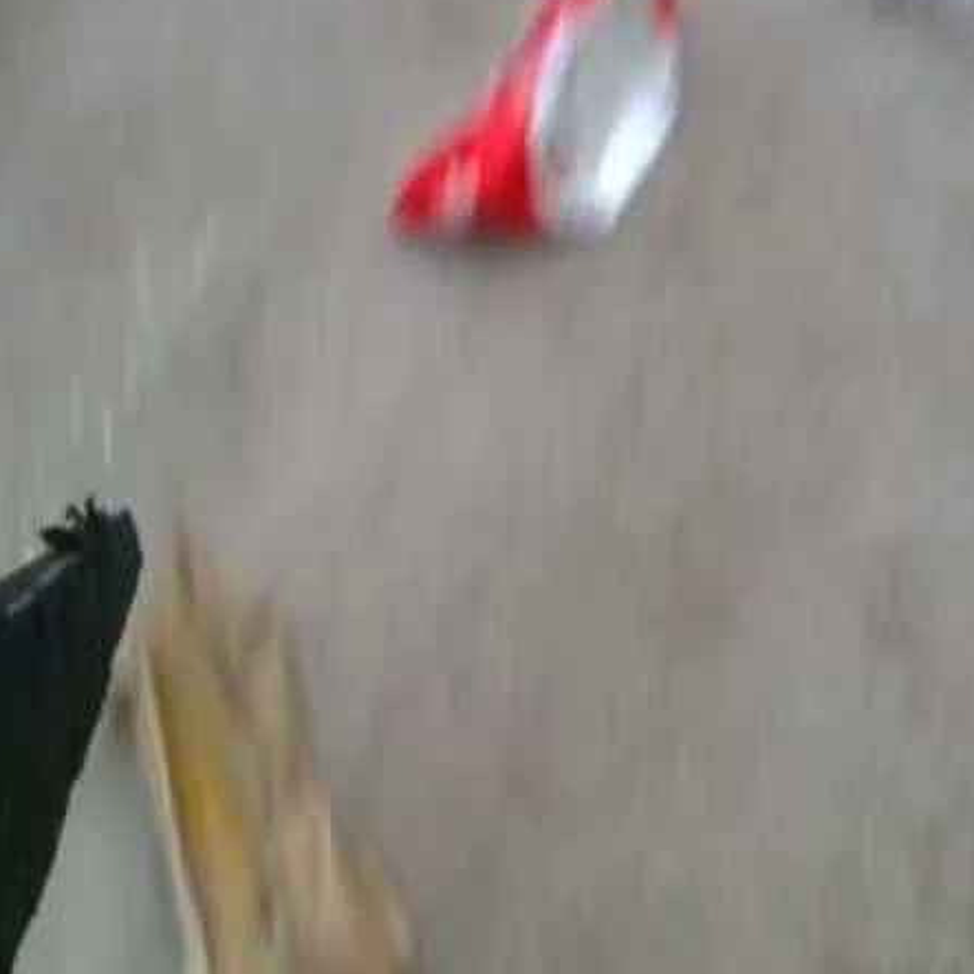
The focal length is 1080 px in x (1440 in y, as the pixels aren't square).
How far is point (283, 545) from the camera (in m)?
0.43
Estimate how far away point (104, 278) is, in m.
0.49
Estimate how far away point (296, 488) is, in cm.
44.0
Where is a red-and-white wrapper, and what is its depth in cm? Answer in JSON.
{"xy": [558, 146], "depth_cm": 47.4}
